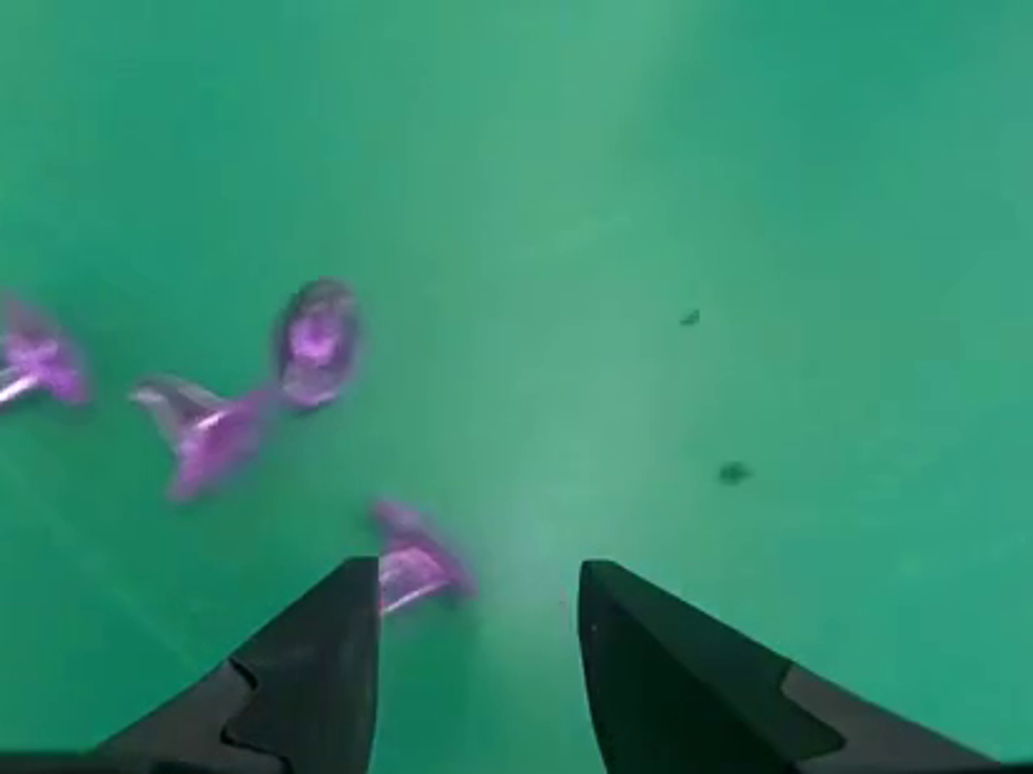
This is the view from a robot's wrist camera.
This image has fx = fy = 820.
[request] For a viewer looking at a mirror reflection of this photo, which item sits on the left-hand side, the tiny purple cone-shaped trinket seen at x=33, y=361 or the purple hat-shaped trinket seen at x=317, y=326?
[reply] the purple hat-shaped trinket
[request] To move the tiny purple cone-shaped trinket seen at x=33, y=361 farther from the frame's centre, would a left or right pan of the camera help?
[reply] right
